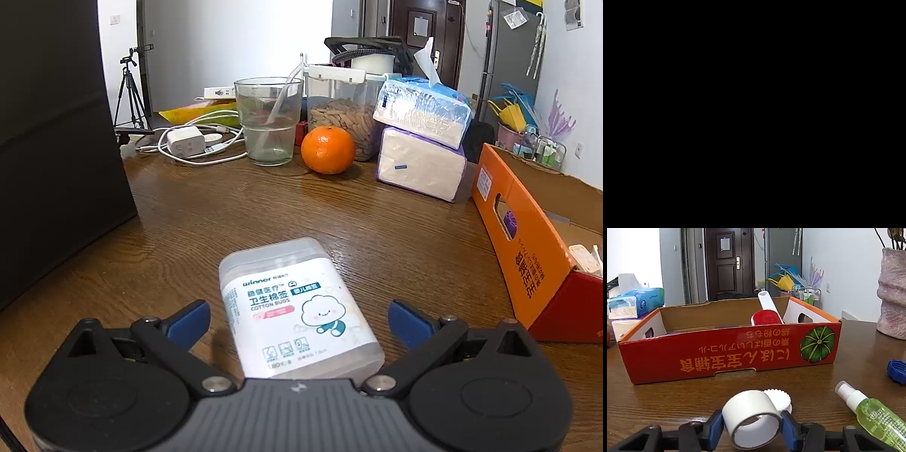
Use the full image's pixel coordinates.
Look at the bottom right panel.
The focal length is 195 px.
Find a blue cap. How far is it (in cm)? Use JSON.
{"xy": [900, 372], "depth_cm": 23.1}
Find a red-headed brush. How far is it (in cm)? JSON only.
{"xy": [767, 313], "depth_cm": 35.2}
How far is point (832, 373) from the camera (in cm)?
27.4
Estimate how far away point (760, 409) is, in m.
0.120
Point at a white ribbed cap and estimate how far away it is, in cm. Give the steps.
Position in the image: (779, 398)
Opposite edges: (772, 388), (791, 413)
Span in pixels = √((791 − 772)² + (413 − 388)²) = 31 px
Actual span ≈ 3.5 cm
Distance = focal length × actual span ÷ span in pixels = 195 × 3.5 ÷ 31 = 22.0 cm
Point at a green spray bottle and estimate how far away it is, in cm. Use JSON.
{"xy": [881, 420], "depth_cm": 15.0}
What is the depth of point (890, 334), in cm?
42.3
